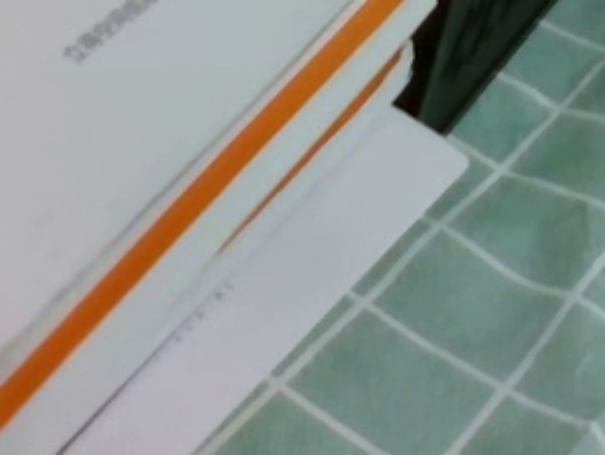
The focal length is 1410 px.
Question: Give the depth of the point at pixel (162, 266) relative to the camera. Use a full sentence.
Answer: The distance between the lens and the point at pixel (162, 266) is 253 mm.

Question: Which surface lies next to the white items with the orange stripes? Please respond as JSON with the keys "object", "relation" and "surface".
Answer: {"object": "white items with orange stripes", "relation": "next to", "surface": "green tiled surface with pale lines"}

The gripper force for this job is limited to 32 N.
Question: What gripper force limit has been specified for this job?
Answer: 32 N

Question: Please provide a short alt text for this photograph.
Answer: A close view of white items with orange stripes, lying diagonally beside a green tiled surface with pale lines.

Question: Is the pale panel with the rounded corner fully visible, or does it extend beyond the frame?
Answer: The pale panel is only partly visible, as it extends beyond the edge of the frame.

